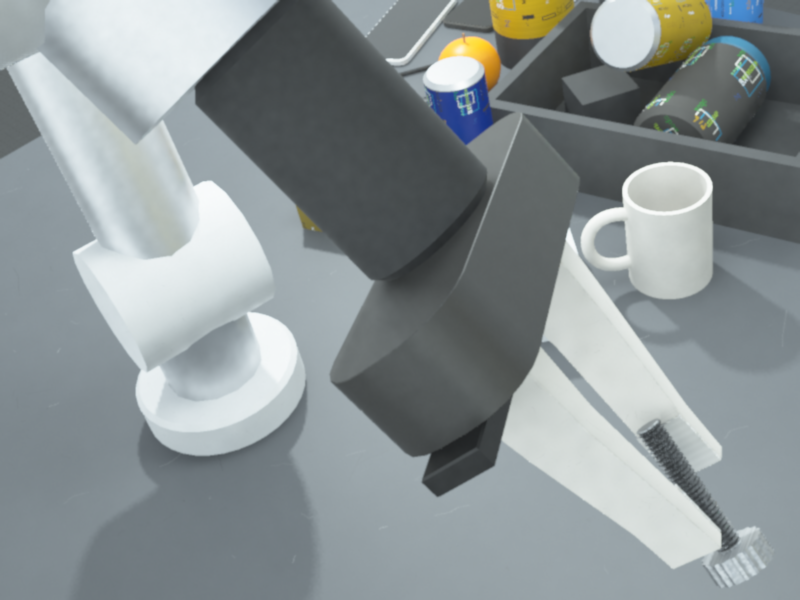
Operator: How much distance separates the camera from the can @ <649, 32>? Tell me briefly.
Robot: 91.8 cm, roughly.
Operator: How far does the mug @ <661, 238> lie from the point of view of this shot? Answer in a sentence.
Robot: Its depth is about 81.8 cm.
Operator: What's the distance from my viewpoint to the jar @ <711, 92>? Tell me briefly.
Robot: 92.2 cm from the camera.
